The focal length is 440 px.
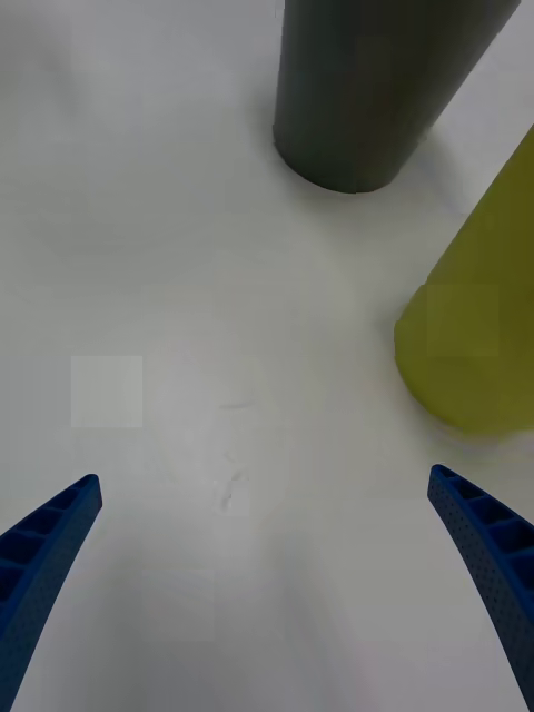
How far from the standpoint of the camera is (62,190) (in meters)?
0.419

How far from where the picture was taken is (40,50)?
48.4 centimetres

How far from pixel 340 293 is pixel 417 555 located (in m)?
0.239

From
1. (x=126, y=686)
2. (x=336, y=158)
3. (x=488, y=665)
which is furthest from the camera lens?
(x=336, y=158)

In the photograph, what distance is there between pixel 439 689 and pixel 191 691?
0.175m

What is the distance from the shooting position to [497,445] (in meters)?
0.387

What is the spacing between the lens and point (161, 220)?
0.425 metres

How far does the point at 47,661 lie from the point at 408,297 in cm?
41.2

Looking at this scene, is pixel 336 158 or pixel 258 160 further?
pixel 258 160

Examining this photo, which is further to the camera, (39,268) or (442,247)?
(442,247)

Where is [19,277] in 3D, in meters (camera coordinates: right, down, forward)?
(-0.209, -0.071, 0.374)

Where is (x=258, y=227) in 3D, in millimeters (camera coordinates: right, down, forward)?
(-4, -133, 441)

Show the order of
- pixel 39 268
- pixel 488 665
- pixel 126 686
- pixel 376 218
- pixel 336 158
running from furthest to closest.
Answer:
1. pixel 376 218
2. pixel 336 158
3. pixel 39 268
4. pixel 488 665
5. pixel 126 686

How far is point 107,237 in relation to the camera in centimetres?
40.8

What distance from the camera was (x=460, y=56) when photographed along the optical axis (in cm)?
33.4

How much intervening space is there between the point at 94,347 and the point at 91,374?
0.079 ft

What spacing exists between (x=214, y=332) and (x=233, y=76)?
34.1cm

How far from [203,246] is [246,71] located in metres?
0.264

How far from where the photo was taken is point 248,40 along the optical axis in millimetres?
546

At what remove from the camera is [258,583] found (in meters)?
0.317

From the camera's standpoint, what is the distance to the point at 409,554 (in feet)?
1.117

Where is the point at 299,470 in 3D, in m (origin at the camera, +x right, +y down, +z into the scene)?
(0.030, 0.089, 0.353)
